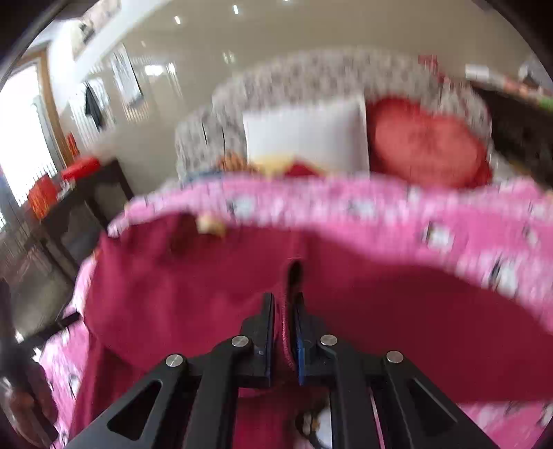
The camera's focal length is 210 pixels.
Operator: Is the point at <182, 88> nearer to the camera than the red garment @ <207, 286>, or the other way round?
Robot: The red garment @ <207, 286>.
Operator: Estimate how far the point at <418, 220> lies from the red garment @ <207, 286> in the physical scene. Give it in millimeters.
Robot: Roughly 261 mm.
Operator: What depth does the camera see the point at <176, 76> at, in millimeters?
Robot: Roughly 794 mm.
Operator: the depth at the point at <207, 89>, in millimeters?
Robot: Roughly 820 mm.
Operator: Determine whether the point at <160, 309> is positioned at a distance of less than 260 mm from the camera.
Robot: Yes.
